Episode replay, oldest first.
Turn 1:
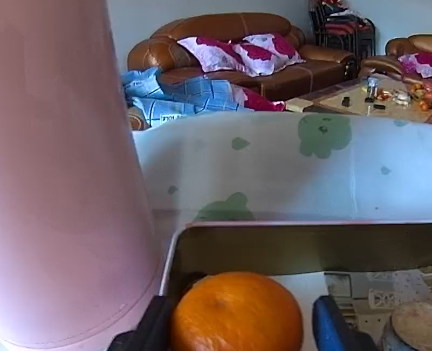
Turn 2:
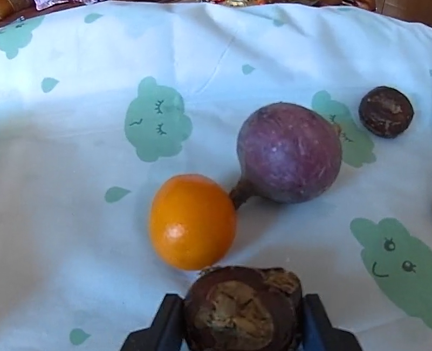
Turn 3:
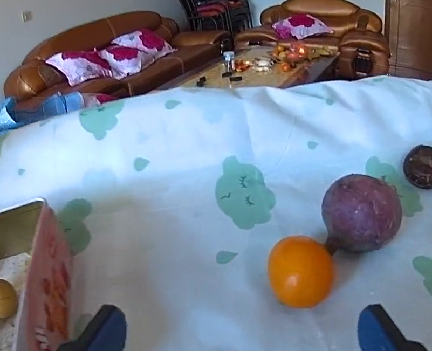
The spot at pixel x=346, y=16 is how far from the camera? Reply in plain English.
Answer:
Roughly 313.3 cm.
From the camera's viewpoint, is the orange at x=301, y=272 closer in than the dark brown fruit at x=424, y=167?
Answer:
Yes
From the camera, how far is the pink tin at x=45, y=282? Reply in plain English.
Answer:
Its depth is about 16.1 cm.
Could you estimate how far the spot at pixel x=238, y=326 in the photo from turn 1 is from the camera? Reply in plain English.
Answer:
Looks like 8.9 cm.
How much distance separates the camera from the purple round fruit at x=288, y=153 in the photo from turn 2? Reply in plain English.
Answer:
It's roughly 13.3 cm from the lens.
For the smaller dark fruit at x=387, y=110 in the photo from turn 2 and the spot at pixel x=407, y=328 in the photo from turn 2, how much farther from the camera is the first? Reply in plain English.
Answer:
9.1 cm more distance.
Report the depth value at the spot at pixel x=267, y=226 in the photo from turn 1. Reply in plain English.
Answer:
Estimated at 17.2 cm.
